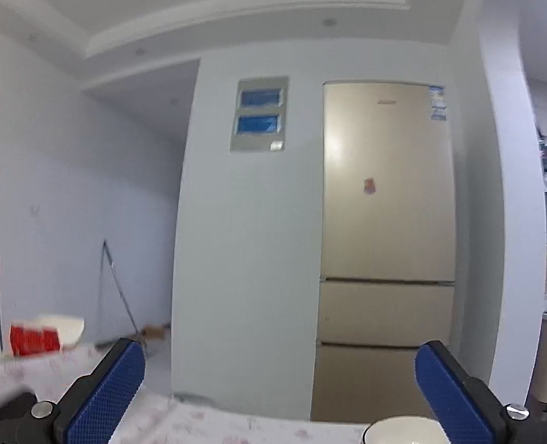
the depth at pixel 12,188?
Roughly 1.763 metres from the viewpoint.
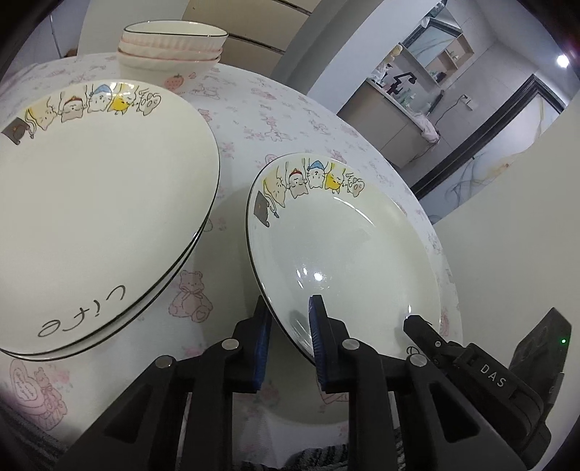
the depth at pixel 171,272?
Roughly 0.076 metres from the viewpoint.
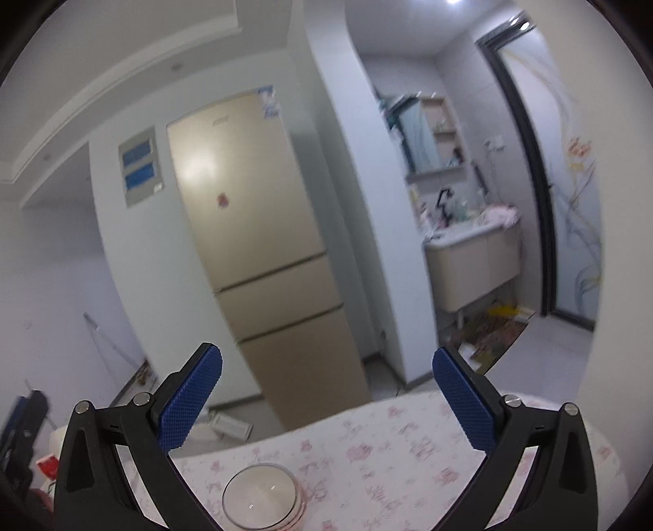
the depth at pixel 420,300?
Roughly 1.268 metres from the viewpoint.
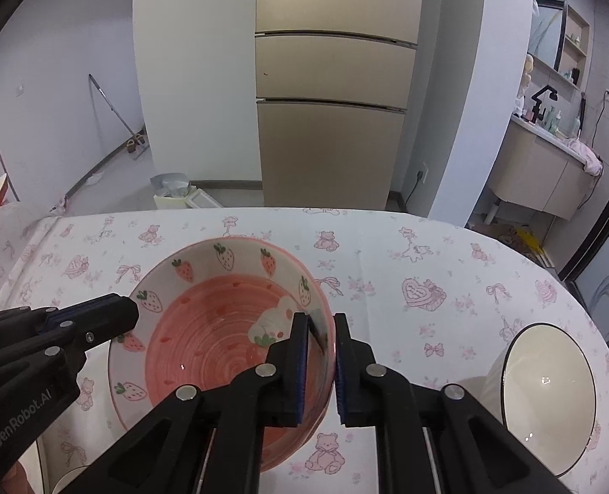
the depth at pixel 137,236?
Roughly 0.262 metres from the viewpoint.
